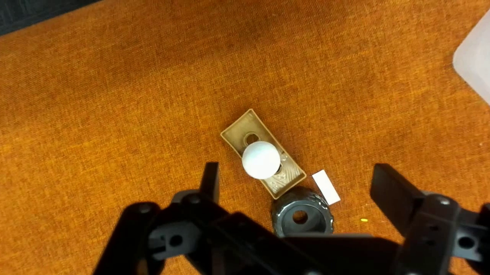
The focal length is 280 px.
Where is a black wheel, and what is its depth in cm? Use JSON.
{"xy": [312, 222], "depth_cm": 28.9}
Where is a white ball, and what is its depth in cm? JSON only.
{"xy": [261, 160], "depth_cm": 26.0}
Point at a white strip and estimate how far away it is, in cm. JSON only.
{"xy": [326, 187], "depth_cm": 29.8}
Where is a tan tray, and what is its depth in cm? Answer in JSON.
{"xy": [242, 128], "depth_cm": 28.9}
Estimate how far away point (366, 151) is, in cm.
29.2
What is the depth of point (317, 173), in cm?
29.5
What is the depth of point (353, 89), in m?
0.284
